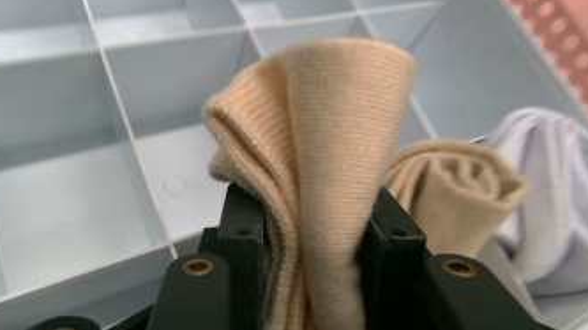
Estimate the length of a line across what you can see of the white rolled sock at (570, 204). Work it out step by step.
Actual span: about 7.1 cm
Edges: (553, 111), (586, 288)
Apparent span = sqrt((586 - 553)^2 + (288 - 111)^2) = 180 px
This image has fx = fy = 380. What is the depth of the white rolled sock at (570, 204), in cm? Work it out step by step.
Distance from the camera = focal length * actual span / apparent span = 380 * 7.1 / 180 = 15.0 cm
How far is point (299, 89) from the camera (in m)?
0.080
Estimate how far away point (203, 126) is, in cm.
20.4
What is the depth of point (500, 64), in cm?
19.2
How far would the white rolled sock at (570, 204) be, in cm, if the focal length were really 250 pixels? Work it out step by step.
Distance from the camera = focal length * actual span / apparent span = 250 * 7.1 / 180 = 9.9 cm
